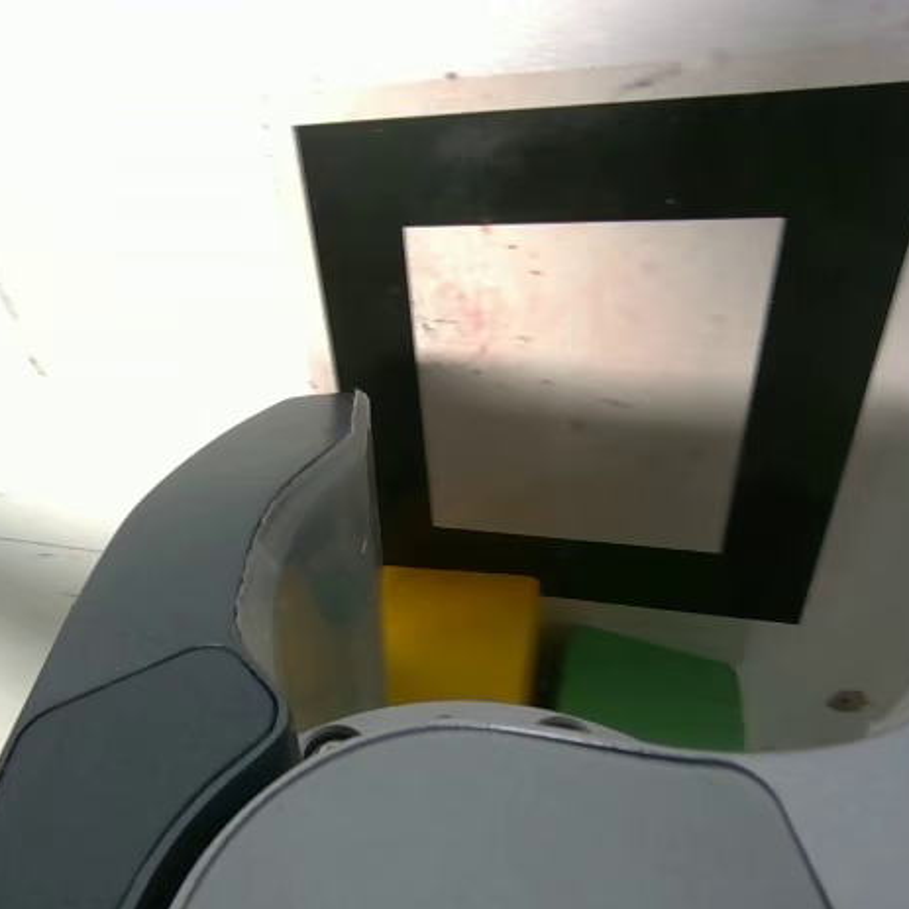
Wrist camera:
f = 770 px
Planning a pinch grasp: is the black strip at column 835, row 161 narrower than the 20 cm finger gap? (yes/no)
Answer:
Yes.
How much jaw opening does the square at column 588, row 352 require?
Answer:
6.1 cm.
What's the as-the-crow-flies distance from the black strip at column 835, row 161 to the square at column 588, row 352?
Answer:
4.7 cm.
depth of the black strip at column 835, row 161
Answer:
11.2 cm.
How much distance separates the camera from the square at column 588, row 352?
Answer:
14.2 cm.
